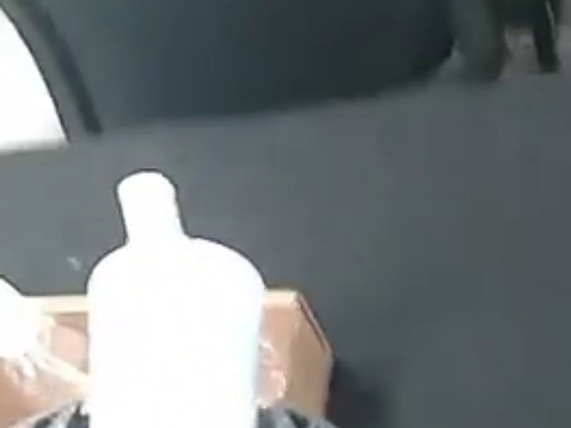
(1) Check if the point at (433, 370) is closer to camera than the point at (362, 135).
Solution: Yes
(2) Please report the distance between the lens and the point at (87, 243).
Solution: 0.506 meters
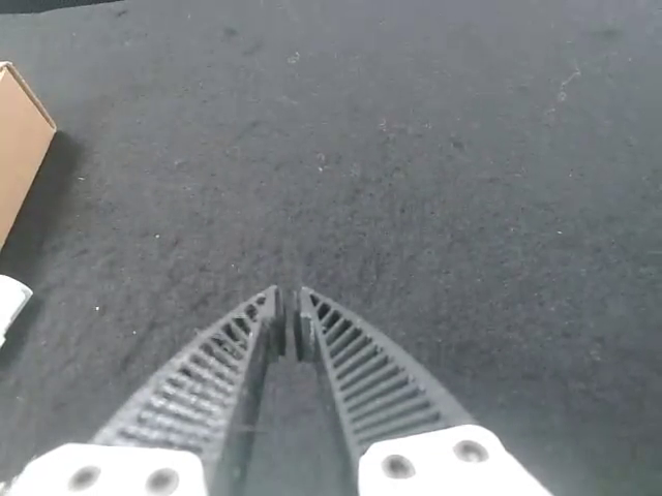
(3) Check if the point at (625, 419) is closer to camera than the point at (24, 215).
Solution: Yes
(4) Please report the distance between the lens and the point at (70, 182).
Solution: 0.274 meters
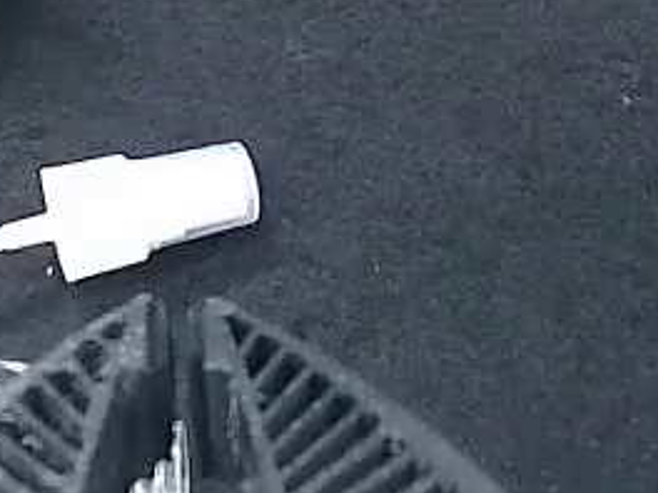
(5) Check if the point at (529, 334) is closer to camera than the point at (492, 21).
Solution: Yes
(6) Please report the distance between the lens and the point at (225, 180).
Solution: 0.223 meters
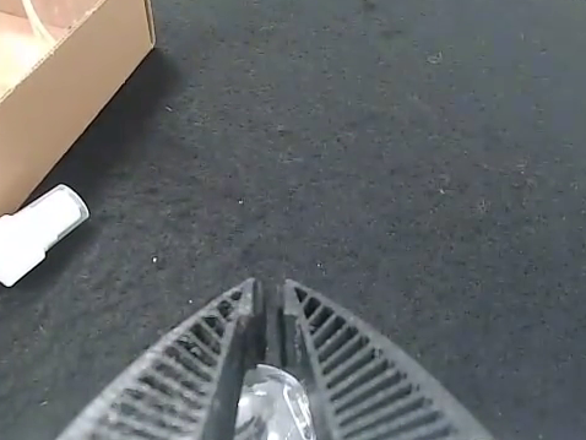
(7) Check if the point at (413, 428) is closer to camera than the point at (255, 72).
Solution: Yes
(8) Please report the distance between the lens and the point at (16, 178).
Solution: 0.231 meters
